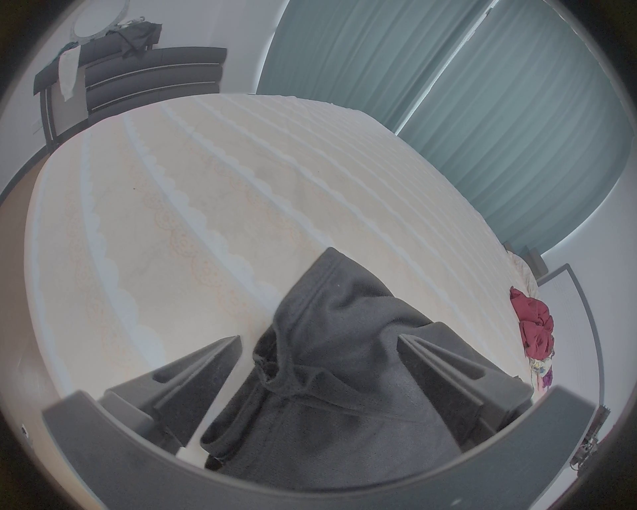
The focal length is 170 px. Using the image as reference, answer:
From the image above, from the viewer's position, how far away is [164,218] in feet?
0.35

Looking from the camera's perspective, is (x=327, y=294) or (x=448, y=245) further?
(x=448, y=245)

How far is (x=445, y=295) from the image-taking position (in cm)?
20.5

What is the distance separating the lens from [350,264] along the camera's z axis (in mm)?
147

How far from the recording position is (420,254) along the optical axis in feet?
0.75

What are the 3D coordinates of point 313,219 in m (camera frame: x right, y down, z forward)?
(-0.005, -0.036, 0.172)

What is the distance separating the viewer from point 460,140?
2.972ft

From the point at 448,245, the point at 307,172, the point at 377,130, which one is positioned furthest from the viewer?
the point at 377,130

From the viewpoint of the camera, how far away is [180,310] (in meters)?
0.09

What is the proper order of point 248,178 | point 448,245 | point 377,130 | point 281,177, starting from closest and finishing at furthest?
point 248,178 → point 281,177 → point 448,245 → point 377,130

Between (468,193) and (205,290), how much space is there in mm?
1731

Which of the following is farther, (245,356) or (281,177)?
(281,177)

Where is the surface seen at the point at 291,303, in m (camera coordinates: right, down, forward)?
(-0.018, 0.033, 0.114)

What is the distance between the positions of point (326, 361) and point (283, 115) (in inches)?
17.71

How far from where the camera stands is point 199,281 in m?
0.10

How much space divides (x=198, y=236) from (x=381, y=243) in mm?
185

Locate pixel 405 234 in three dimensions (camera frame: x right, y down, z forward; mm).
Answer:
(129, -30, 237)

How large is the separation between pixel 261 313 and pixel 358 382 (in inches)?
3.11

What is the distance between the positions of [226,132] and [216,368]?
28.2 cm

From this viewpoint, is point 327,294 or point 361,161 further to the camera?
point 361,161

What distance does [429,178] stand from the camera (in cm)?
58.1

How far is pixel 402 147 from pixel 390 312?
2.924 ft

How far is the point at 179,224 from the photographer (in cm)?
11.1
